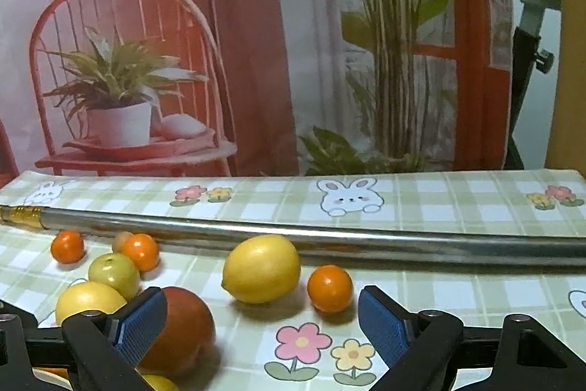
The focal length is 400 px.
(1) Looking through the back of a transparency of this image, is the apple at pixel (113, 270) on the right or left of the small orange at pixel (330, 284)?
Solution: right
(2) From the camera's view, the space between the apple and the small orange at pixel (330, 284) lies on which side of the small orange at pixel (330, 284), left or right?
Solution: left
(3) If the yellow fruit at pixel (89, 294) tows the lemon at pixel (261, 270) behind it, which way is the pair heading in the image, right or left?
Solution: left
